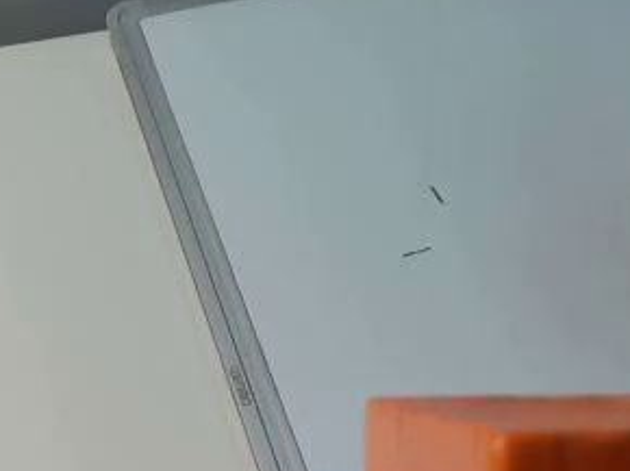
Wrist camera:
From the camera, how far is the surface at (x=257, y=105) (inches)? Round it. roughly 28 in
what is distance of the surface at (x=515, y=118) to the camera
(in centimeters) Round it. roughly 69 cm
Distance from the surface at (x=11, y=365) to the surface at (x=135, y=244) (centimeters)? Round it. roughly 9 cm
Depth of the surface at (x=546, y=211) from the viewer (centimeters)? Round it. roughly 64 cm
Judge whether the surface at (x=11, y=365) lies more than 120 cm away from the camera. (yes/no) no
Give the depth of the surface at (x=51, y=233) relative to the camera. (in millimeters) roughly 637 mm
